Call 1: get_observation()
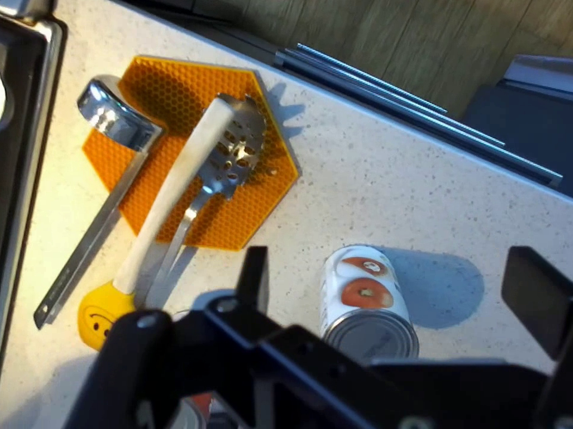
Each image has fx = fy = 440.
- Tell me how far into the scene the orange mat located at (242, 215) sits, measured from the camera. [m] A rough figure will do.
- about 0.41 metres
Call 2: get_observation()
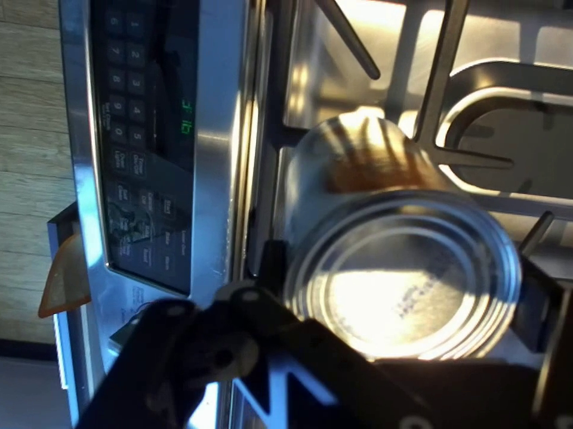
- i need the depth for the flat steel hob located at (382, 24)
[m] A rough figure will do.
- about 0.31 metres
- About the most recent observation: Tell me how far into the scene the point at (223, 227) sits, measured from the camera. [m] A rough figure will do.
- about 0.32 metres
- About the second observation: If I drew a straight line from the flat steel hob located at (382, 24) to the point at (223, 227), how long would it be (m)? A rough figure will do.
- about 0.19 metres
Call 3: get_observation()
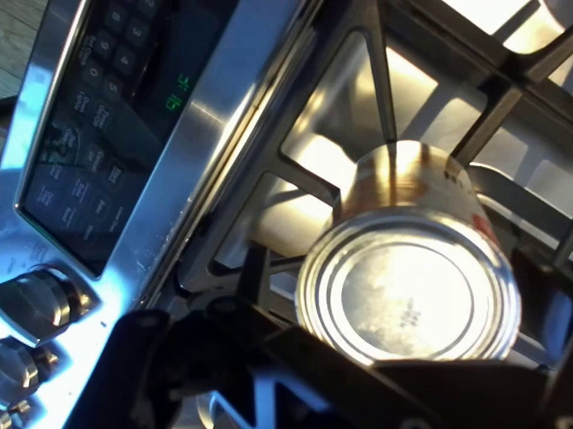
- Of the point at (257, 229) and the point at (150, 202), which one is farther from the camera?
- the point at (257, 229)
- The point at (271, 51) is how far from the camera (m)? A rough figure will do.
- about 0.24 metres
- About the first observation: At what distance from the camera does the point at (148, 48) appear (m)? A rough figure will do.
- about 0.36 metres
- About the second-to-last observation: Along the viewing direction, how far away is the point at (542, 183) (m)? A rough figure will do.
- about 0.33 metres
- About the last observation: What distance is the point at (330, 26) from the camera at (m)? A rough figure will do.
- about 0.23 metres
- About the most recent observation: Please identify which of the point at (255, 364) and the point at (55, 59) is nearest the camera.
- the point at (255, 364)
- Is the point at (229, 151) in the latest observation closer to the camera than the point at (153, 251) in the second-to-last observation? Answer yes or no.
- yes
